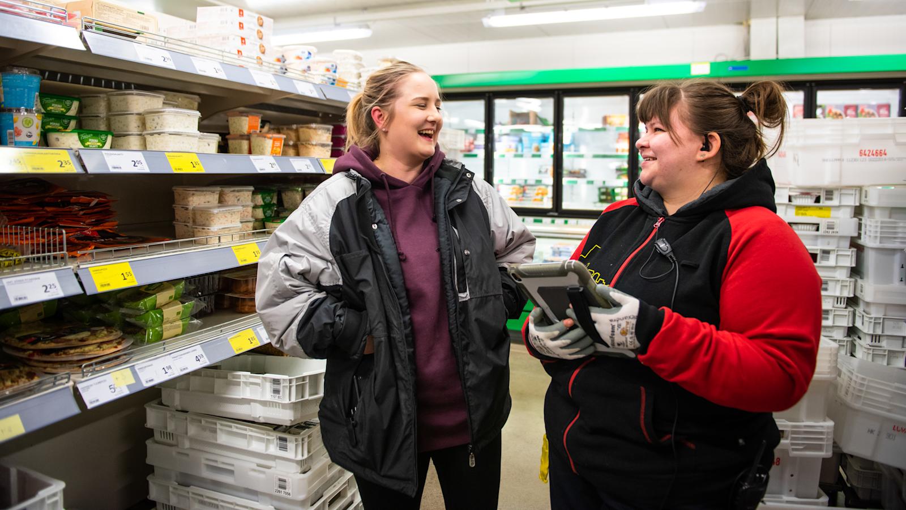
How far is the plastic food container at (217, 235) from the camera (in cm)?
242.6
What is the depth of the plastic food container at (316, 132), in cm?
288.9
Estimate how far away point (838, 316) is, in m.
3.03
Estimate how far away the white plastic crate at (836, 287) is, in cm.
300.8
